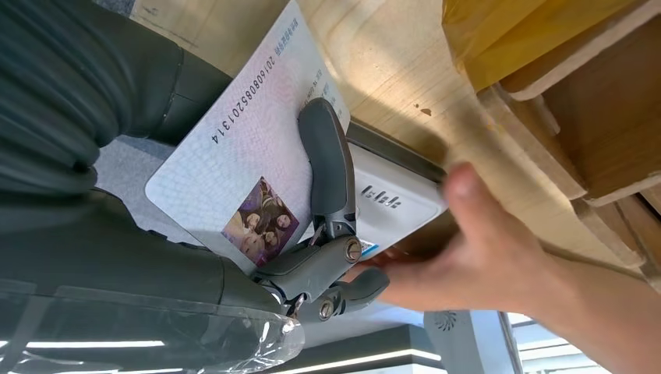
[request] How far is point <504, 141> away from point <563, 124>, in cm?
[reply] 9 centimeters
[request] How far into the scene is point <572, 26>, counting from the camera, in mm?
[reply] 66 millimeters
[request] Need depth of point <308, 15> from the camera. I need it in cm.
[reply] 13 centimeters
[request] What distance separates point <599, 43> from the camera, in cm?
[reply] 6 centimeters
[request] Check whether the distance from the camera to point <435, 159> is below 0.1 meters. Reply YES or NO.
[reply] NO
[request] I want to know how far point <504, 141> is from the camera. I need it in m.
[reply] 0.18 meters
